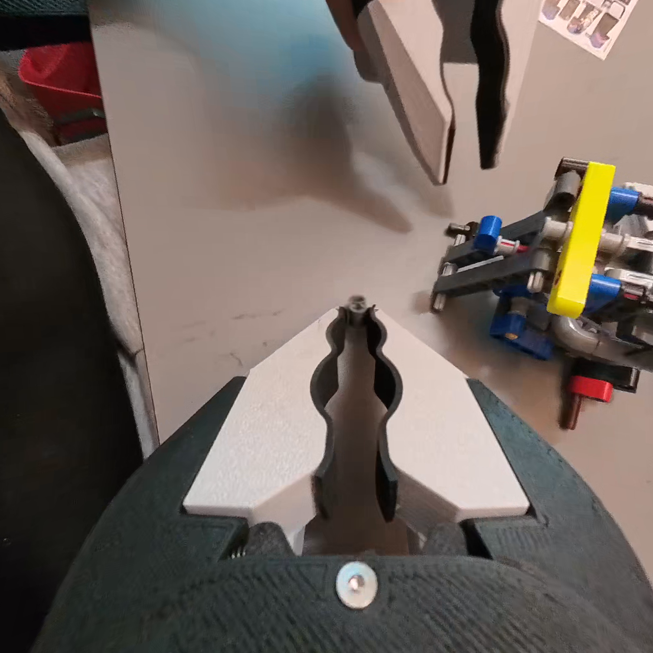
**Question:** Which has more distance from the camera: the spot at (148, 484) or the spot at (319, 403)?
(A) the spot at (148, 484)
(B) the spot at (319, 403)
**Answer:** (B)

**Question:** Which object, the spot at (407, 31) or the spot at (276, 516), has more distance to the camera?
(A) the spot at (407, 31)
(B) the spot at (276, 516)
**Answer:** (A)

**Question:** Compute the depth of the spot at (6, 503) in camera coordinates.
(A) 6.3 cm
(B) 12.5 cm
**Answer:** (B)

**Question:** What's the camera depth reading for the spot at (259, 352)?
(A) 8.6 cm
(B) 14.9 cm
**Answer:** (B)

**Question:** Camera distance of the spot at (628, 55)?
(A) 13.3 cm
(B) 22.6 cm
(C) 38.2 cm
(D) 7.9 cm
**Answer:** (B)

